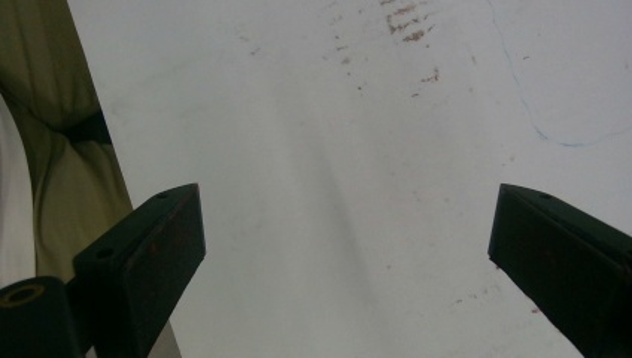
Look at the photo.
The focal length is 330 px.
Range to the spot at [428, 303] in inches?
About 9.3 inches.

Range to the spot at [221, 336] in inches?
About 9.3 inches.

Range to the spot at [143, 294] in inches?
About 2.6 inches.

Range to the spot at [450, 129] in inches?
About 9.5 inches.

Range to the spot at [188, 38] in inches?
About 9.5 inches.

